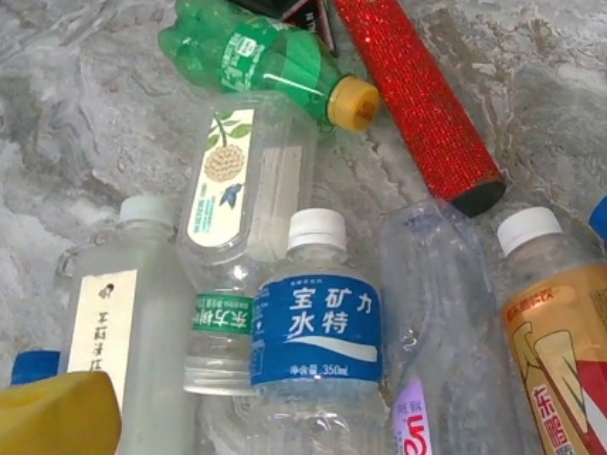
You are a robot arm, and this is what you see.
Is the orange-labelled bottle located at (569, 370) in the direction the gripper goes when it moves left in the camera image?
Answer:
No
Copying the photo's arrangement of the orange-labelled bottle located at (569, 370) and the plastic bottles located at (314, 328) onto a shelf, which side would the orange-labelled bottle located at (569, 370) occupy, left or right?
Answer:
Right
